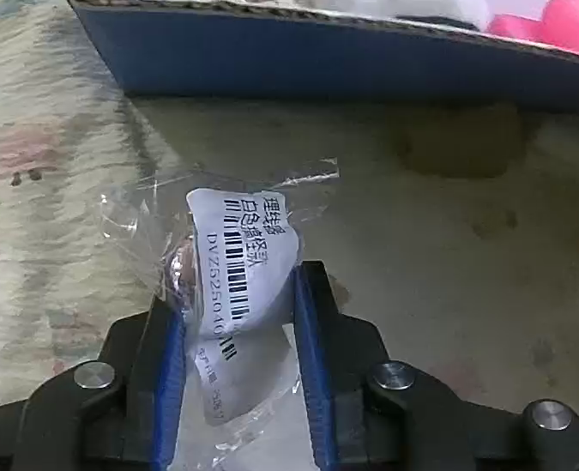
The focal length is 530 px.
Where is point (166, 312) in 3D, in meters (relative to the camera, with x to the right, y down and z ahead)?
(-0.024, 0.016, 0.103)

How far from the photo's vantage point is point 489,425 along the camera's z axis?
80mm

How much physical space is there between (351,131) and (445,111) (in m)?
0.035

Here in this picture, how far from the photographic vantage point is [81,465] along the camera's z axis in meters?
0.066

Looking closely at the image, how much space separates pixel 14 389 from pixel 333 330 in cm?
11.4

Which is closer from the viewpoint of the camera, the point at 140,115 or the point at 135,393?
the point at 135,393

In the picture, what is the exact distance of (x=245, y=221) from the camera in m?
0.116

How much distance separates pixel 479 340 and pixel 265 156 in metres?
0.104

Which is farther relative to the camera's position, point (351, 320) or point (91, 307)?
point (91, 307)

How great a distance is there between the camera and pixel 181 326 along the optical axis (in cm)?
10.7

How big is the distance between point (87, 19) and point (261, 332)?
0.257 ft

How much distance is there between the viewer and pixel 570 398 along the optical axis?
191 millimetres

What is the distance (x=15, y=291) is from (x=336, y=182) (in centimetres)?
11.5

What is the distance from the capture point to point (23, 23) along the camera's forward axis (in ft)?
0.539

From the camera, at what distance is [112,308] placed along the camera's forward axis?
0.162 m

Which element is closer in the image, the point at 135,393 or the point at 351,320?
the point at 135,393

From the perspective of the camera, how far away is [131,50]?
10.3 cm

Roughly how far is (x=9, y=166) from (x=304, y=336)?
0.119 metres

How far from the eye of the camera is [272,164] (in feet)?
0.592

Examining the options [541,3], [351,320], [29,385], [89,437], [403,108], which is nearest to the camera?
[89,437]

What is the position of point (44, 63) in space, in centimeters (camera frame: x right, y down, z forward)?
(-8.6, -5.8, 16.4)

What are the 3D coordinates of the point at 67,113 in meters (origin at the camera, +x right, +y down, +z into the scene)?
(-0.075, -0.039, 0.164)

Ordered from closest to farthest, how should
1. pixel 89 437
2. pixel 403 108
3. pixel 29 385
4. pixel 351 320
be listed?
pixel 89 437 → pixel 351 320 → pixel 29 385 → pixel 403 108
